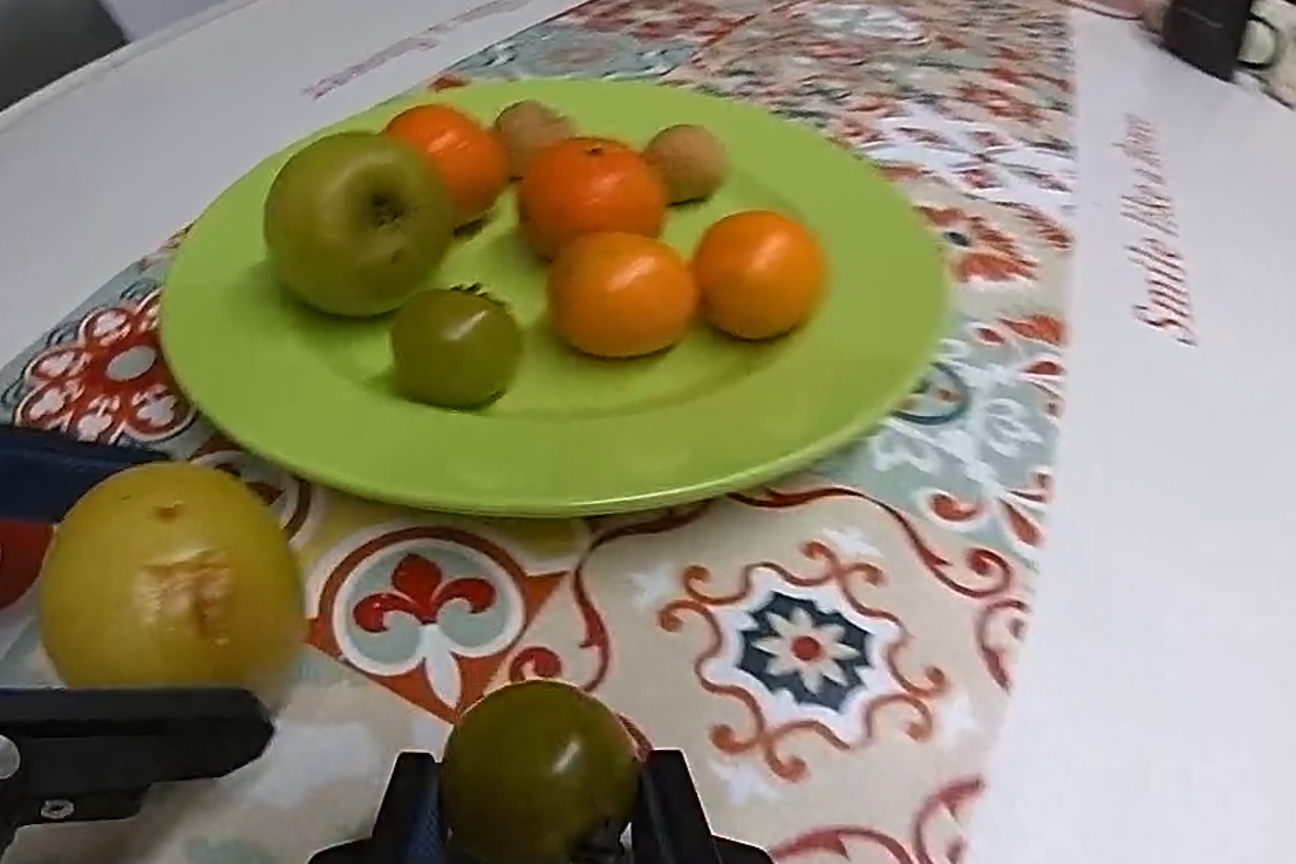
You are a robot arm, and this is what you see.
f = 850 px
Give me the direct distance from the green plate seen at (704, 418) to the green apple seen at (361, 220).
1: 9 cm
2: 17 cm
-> 1
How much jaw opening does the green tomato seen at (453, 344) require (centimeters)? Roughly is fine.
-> 3 cm
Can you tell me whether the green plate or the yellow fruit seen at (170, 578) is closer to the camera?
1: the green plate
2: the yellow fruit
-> 2
